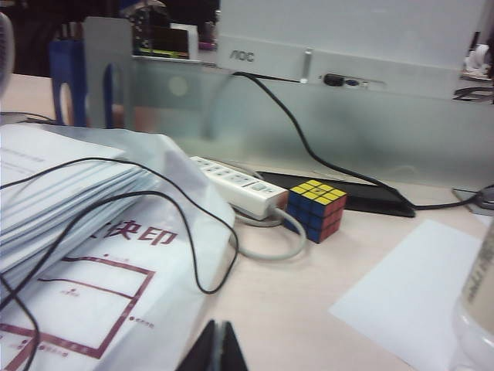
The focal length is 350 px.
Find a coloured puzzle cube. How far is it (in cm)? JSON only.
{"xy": [318, 209], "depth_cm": 44.1}
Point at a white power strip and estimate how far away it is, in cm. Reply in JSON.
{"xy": [235, 184], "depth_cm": 49.5}
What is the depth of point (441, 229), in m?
0.524
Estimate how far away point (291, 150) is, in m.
0.680
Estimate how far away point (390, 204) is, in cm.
57.0
